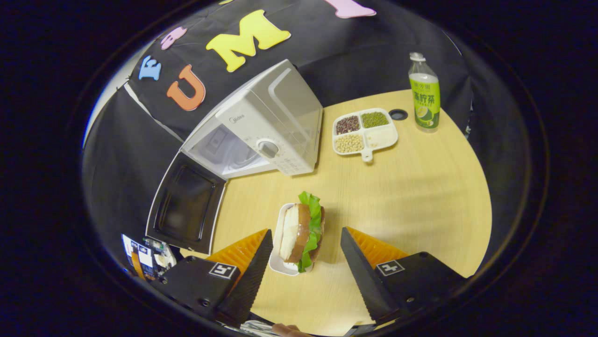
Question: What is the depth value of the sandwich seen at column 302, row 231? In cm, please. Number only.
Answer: 15.0

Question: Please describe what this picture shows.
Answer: A wide-angle view shows two gripper jaws above a light wooden table with a sandwich on a white tray, an open white microwave oven, a divided dish of beans or grains and a bottle with a green label, in front of a dark backdrop with colorful letters.

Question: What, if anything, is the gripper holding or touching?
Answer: The gripper does not appear to be holding anything.

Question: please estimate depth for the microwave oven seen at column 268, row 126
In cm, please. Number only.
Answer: 23.1

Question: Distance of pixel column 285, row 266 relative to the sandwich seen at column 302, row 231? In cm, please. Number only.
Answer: 14.1

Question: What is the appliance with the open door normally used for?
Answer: Heating food

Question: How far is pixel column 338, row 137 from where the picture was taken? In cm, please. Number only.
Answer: 35.6

